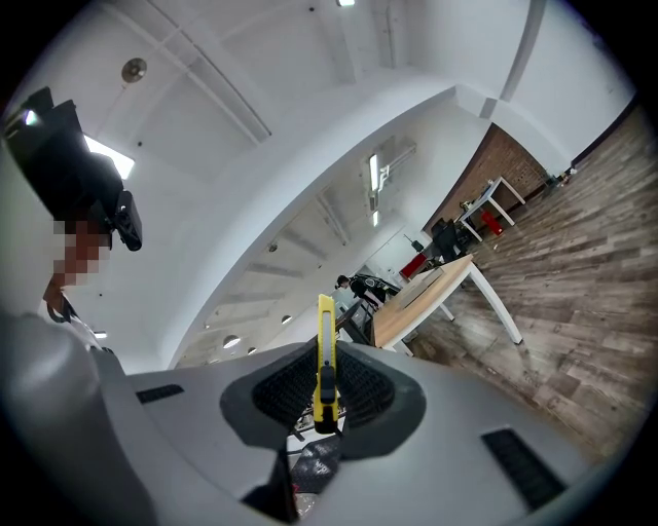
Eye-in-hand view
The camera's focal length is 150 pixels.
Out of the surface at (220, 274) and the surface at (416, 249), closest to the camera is the surface at (220, 274).
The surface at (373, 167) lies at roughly 276 cm from the camera.
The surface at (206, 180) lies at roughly 165 cm from the camera.
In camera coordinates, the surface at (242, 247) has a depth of 148 cm.
